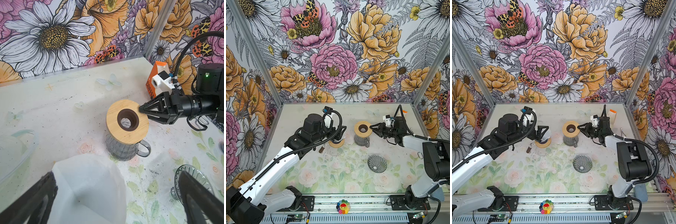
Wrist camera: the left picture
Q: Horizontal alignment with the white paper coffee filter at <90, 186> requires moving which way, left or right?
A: Hmm, left.
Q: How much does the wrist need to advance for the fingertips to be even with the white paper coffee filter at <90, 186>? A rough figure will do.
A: It's 7 centimeters.
